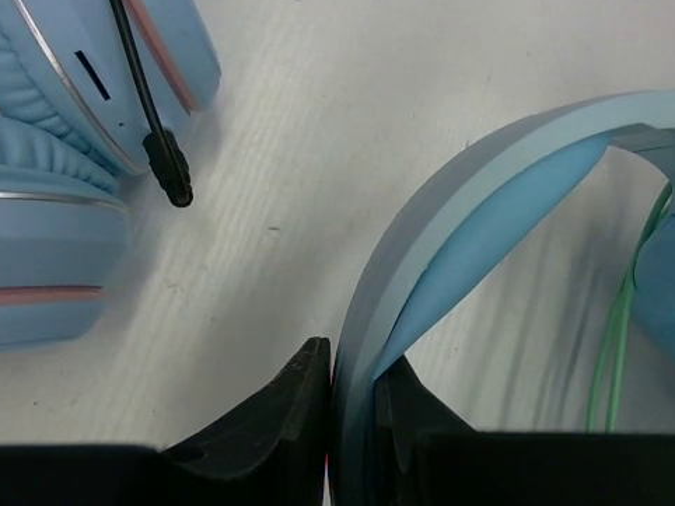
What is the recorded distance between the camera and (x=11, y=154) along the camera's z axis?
12.1 cm

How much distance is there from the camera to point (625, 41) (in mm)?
233

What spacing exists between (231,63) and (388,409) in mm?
153

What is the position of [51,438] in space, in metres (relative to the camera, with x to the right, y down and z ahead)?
(-0.095, 0.062, 0.183)

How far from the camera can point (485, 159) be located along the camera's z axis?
122 millimetres

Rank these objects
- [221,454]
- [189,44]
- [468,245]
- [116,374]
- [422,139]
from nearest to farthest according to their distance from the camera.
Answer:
[221,454]
[468,245]
[189,44]
[116,374]
[422,139]

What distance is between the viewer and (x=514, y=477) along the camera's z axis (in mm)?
31

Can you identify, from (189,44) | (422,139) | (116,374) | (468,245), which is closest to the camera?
(468,245)

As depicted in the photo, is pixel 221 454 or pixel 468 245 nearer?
pixel 221 454

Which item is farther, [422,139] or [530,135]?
[422,139]

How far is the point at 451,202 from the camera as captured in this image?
0.116m

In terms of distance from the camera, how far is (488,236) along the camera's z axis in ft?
0.390

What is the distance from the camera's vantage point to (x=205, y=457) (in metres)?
0.070

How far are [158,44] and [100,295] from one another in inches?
2.55

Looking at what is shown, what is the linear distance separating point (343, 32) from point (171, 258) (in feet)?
0.344

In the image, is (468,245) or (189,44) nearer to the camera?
(468,245)

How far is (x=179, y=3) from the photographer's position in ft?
0.447

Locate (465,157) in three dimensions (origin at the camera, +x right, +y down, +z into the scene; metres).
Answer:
(0.031, -0.023, 0.131)

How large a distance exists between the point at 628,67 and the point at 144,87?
0.665 ft

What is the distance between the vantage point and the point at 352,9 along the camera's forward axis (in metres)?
0.212

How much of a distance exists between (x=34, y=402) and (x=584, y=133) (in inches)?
7.23

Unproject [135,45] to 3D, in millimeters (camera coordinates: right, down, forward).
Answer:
(-44, -46, 127)

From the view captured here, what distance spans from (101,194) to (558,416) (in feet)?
0.609
